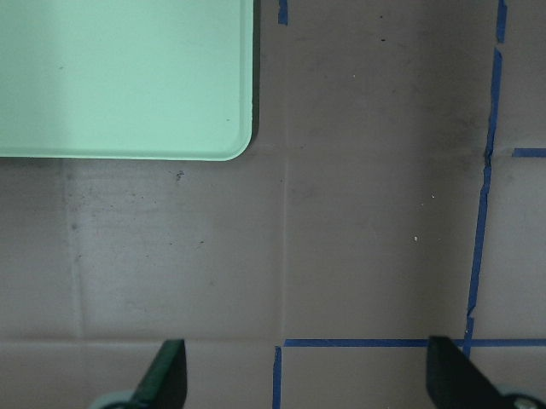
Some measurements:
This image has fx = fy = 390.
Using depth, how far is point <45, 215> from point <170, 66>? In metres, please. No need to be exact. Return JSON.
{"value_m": 0.23}
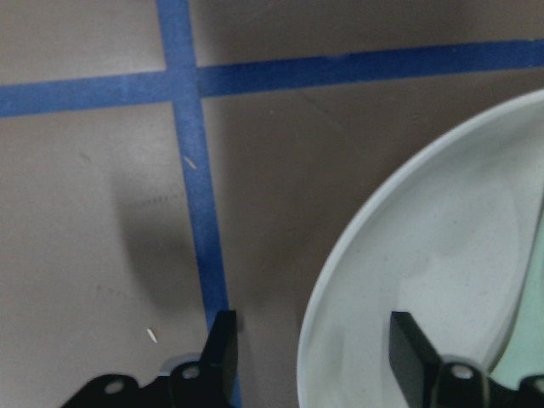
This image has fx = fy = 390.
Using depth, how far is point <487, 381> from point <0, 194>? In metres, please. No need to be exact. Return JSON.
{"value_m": 0.17}
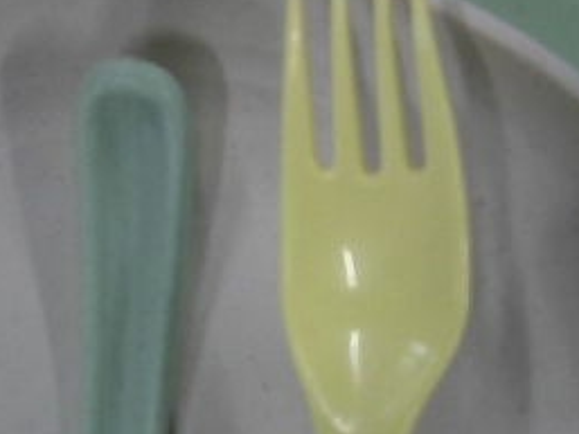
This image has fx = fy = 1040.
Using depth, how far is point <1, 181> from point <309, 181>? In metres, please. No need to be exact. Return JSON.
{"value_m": 0.05}
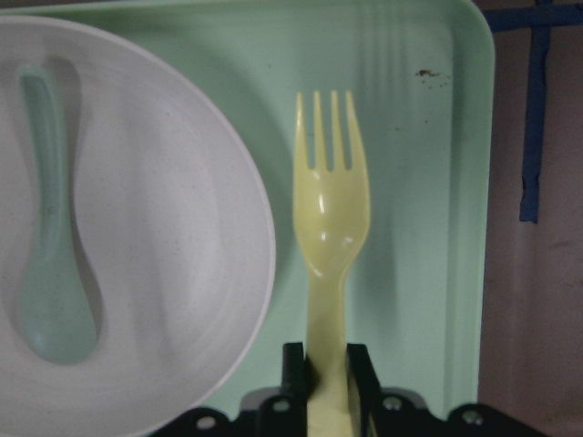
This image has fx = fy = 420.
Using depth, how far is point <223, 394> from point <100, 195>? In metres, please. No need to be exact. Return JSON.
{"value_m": 0.13}
